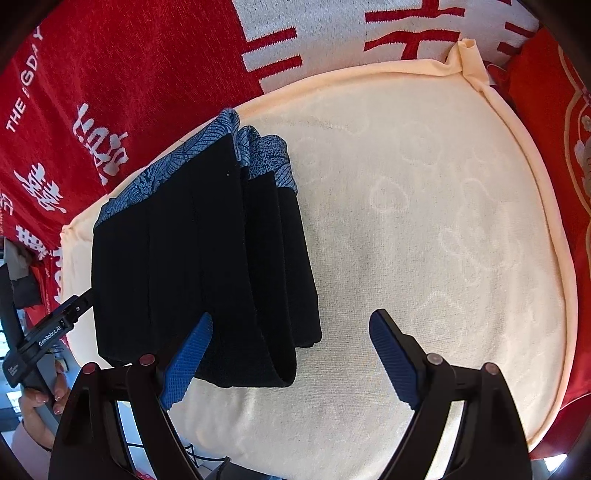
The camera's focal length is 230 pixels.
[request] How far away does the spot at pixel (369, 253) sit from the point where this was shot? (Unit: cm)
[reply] Approx. 16.5cm.
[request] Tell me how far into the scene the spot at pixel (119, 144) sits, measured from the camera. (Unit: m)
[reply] Approx. 0.226m.
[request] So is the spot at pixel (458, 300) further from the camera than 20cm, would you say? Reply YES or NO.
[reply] NO.
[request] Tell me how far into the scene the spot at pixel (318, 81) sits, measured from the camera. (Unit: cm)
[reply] Approx. 19.1cm.
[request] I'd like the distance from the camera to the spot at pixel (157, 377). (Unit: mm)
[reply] Approx. 62mm.
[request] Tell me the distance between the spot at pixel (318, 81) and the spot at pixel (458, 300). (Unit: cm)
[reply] Approx. 24.6cm.
